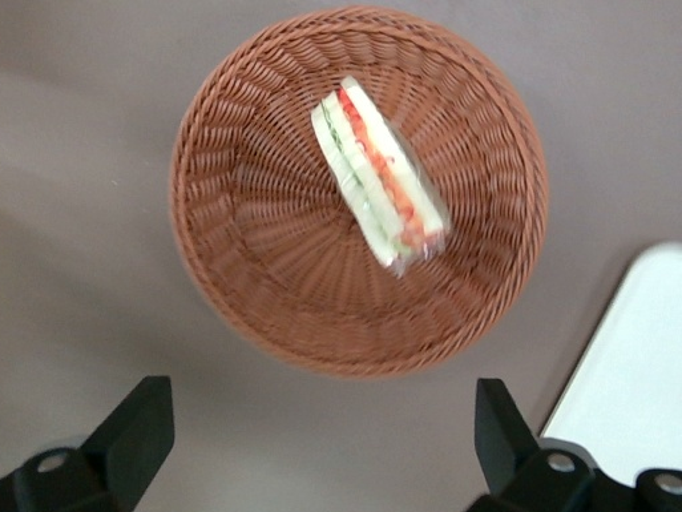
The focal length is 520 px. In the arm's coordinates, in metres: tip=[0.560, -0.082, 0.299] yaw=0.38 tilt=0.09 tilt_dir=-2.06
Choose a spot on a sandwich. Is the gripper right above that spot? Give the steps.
Sandwich: pixel (376, 174)
Spot straight below the gripper: (365, 239)
Offset right in the picture ≈ 0.007 m
Offset up in the picture ≈ 0.039 m
Picture right, in the arm's axes = (cos(yaw), sin(yaw)) = (cos(0.38), sin(0.38)) = (0.929, 0.371)
Picture up, in the arm's axes = (-sin(yaw), cos(yaw)) = (-0.371, 0.929)
Move = offset right × picture right + offset up × picture up = 0.007 × (0.929, 0.371) + 0.039 × (-0.371, 0.929) = (-0.008, 0.039) m
New position = tip + move = (0.560, -0.082) + (-0.008, 0.039) = (0.552, -0.043) m
Length of the move = √((-0.008)² + 0.039²) = 0.040 m
Lined up (within 0.02 m)? 0.040 ≥ 0.02, so no
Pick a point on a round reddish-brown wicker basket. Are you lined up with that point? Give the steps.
Round reddish-brown wicker basket: pixel (257, 254)
Spot straight below the gripper: (365, 239)
Offset right in the picture ≈ -0.104 m
Offset up in the picture ≈ -0.046 m
Picture right, in the arm's axes = (cos(yaw), sin(yaw)) = (cos(0.38), sin(0.38)) = (0.929, 0.371)
Picture up, in the arm's axes = (-sin(yaw), cos(yaw)) = (-0.371, 0.929)
Move = offset right × picture right + offset up × picture up = -0.104 × (0.929, 0.371) + (-0.046) × (-0.371, 0.929) = (-0.080, -0.081) m
New position = tip + move = (0.560, -0.082) + (-0.080, -0.081) = (0.480, -0.163) m
Length of the move = √((-0.080)² + (-0.081)²) = 0.114 m
Lined up (within 0.02 m)? 0.114 ≥ 0.02, so no
